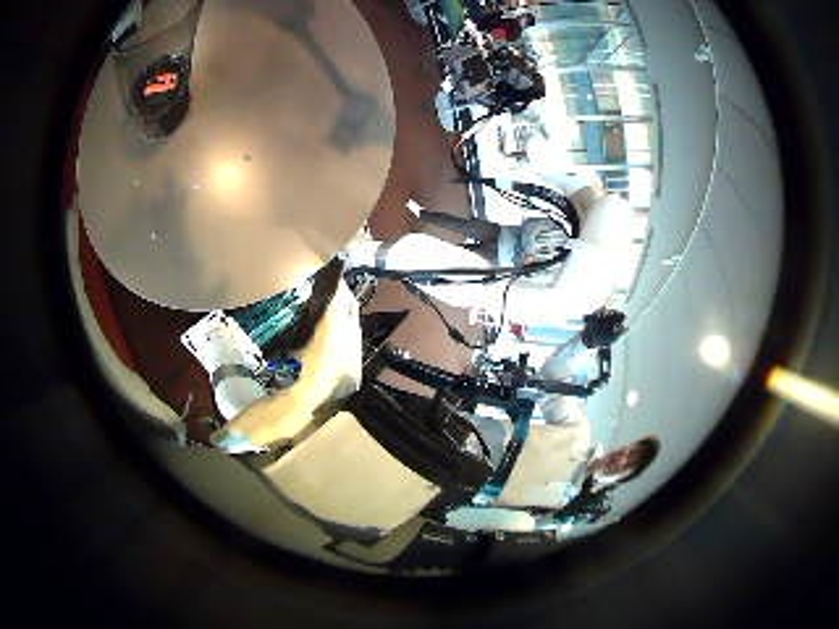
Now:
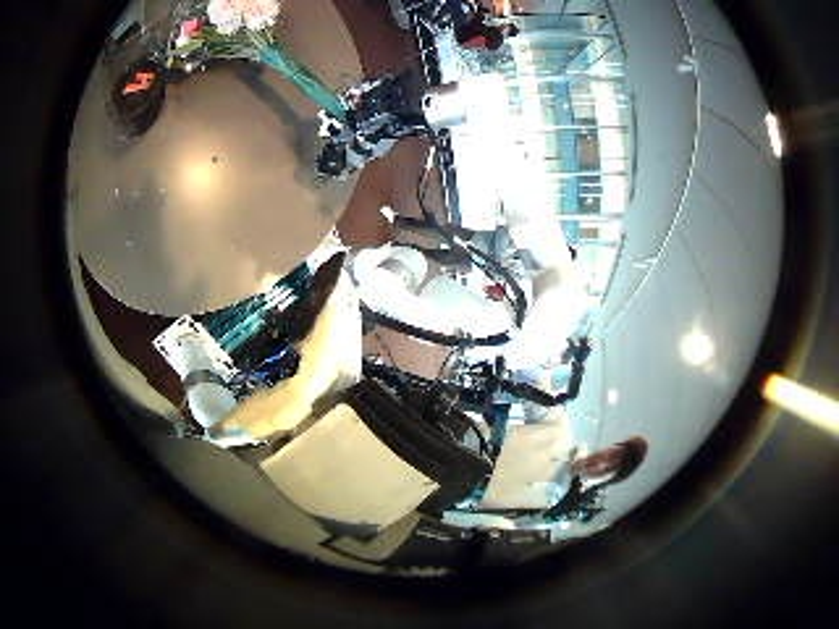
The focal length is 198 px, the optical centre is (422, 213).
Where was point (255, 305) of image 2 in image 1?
[287, 300]
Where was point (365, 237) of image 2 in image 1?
[392, 231]
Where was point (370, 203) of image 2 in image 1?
[397, 199]
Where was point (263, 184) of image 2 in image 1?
[296, 180]
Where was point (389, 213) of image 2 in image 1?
[415, 208]
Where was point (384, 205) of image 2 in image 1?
[410, 200]
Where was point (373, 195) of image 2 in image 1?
[399, 191]
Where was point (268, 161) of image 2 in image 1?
[300, 157]
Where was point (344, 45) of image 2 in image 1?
[367, 42]
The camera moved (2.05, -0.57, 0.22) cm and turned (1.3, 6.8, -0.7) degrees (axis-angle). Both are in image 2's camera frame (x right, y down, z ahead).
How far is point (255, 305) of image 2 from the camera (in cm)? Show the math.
Match in image 1: (287, 300)
Lens distortion: too large to triangulate
Depth: about 34.7 cm
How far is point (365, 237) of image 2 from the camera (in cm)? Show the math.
Match in image 1: (392, 231)
Lens distortion: small
Corrected for the turn = (392, 231) rotated by (-1.3, -6.8, 0.7) degrees = (367, 236)
Disparity in x = 367 - 365 = 2 px, too small to triangulate
Depth: about 173.4 cm
